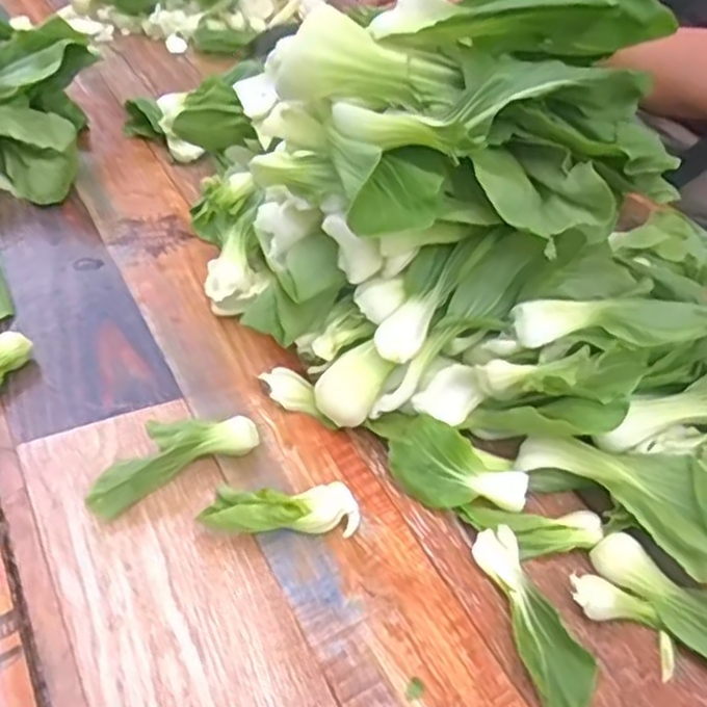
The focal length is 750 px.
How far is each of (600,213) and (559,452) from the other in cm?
13.1

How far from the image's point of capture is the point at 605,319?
40.7 centimetres

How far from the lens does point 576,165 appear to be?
0.383 metres

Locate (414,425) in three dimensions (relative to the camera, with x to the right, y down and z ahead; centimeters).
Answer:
(3.4, 4.1, 42.1)

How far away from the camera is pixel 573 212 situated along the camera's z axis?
1.275 ft

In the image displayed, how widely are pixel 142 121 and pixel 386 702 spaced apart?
21.45 inches

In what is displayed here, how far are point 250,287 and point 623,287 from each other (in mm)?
236

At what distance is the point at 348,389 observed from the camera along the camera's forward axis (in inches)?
16.81

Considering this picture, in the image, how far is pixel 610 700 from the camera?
0.342 m

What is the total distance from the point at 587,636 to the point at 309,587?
0.137m

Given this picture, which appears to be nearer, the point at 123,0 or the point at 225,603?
the point at 225,603

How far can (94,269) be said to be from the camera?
0.539m

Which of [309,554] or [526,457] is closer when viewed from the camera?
[309,554]

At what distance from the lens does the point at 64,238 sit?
0.565 meters

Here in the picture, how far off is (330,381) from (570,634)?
18.4 centimetres

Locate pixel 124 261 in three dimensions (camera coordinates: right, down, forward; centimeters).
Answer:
(-16.8, -6.7, 54.9)

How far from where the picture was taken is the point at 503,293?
0.425m

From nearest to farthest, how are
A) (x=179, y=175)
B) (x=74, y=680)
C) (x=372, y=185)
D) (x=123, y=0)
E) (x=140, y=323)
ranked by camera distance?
(x=74, y=680) → (x=372, y=185) → (x=140, y=323) → (x=179, y=175) → (x=123, y=0)

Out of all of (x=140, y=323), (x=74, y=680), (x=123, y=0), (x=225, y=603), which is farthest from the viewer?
(x=123, y=0)

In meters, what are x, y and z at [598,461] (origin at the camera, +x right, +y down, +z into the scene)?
(0.134, 0.059, 0.410)

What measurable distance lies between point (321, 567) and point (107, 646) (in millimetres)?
106

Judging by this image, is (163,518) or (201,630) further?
(163,518)

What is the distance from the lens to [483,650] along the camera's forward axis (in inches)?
13.94
